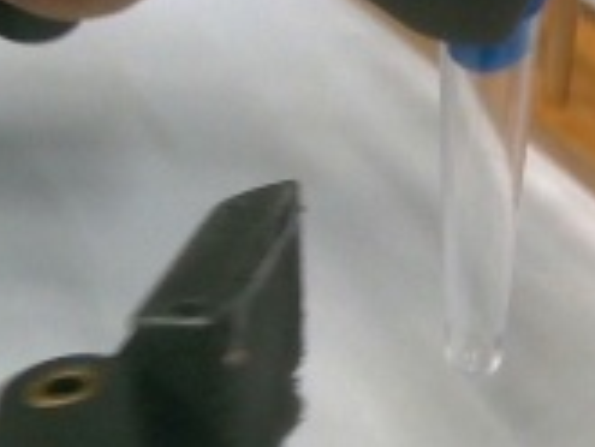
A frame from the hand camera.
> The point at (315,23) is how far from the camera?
about 356 millimetres
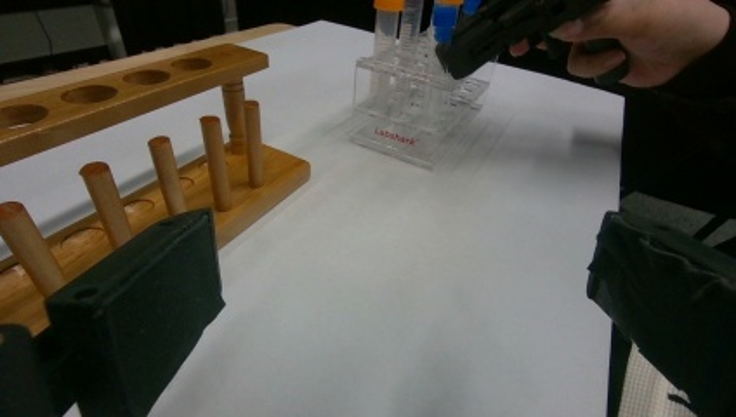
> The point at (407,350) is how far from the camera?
about 182 millimetres
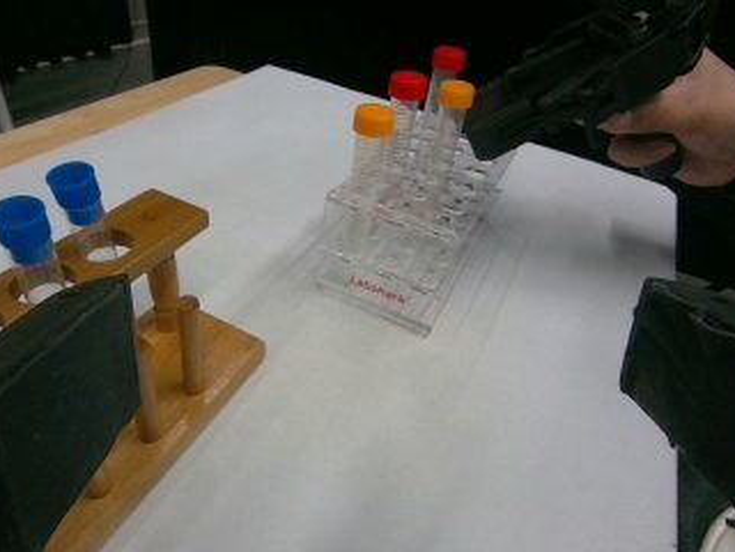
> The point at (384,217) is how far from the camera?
about 277 millimetres
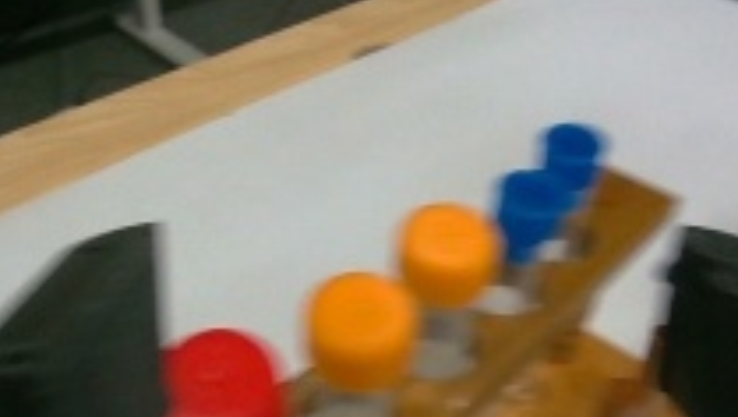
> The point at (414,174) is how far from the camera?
about 398 millimetres
